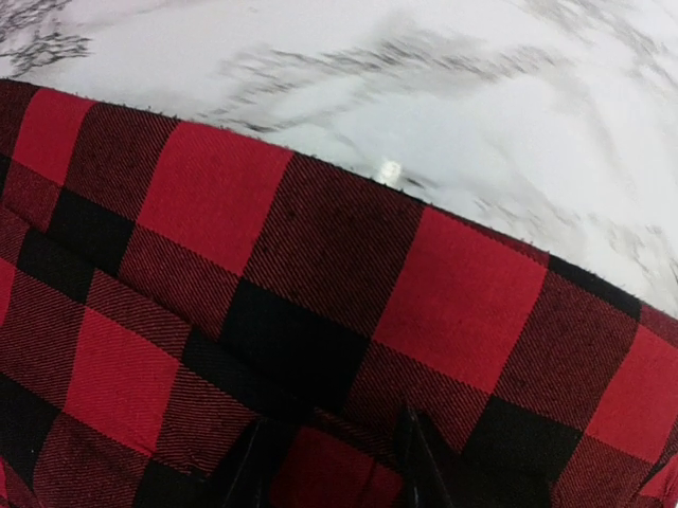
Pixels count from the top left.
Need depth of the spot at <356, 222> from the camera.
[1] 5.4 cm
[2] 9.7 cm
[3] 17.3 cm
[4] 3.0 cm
2
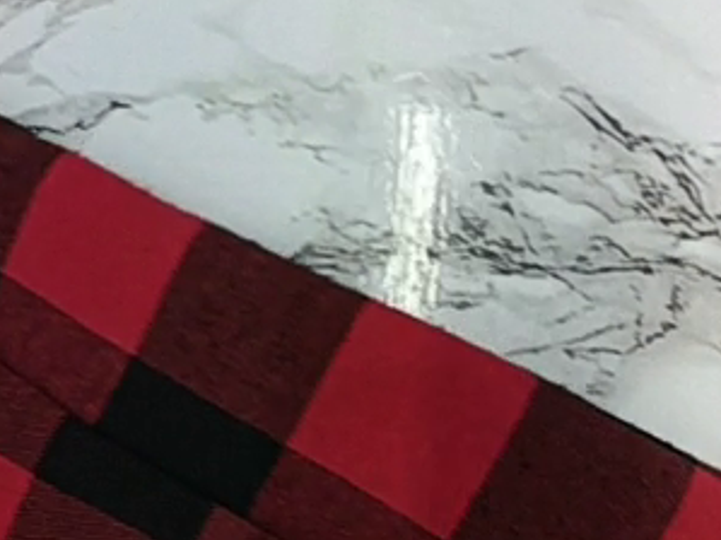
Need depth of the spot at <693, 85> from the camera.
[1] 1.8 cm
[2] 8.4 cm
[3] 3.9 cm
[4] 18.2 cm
4
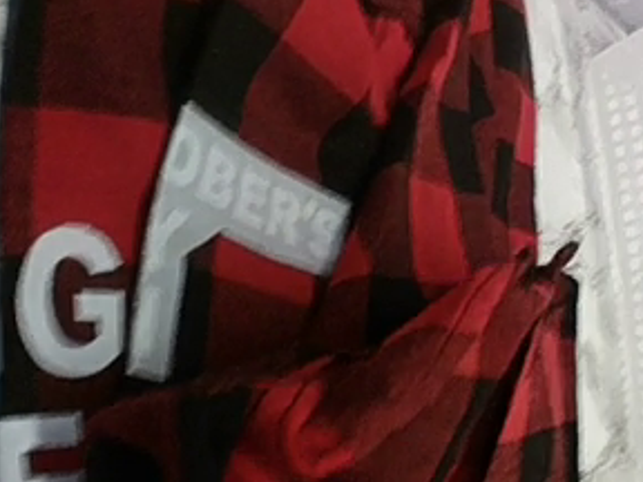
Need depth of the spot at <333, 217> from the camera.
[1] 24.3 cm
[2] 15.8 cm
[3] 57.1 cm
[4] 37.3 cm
1
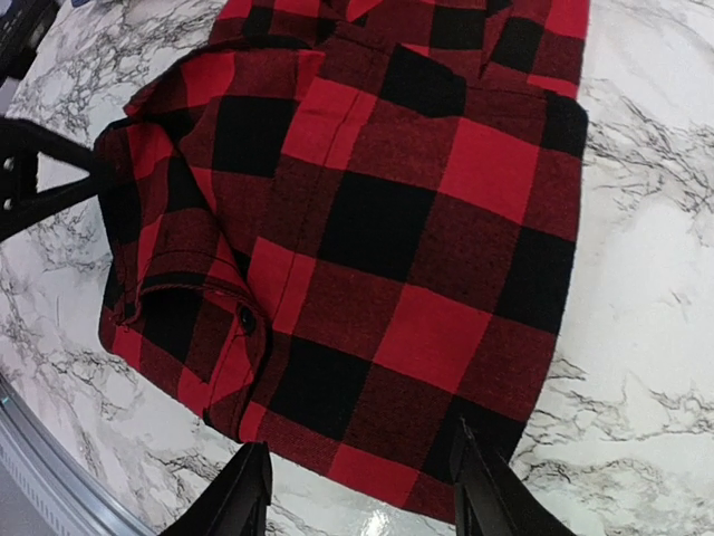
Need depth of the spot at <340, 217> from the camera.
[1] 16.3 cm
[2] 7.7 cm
1
